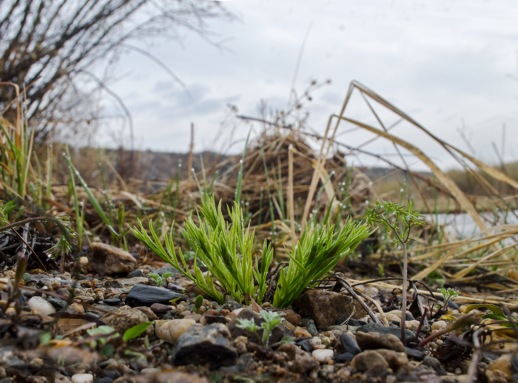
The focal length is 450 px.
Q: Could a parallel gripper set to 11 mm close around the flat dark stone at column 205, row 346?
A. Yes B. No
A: B
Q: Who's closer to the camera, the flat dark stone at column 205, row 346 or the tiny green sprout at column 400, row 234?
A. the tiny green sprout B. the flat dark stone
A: B
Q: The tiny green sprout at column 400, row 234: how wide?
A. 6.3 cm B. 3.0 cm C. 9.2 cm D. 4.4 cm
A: B
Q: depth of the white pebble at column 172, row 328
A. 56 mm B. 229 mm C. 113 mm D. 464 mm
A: B
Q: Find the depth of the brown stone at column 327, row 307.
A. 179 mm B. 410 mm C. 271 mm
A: C
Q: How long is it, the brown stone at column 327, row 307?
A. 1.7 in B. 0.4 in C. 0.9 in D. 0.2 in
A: A
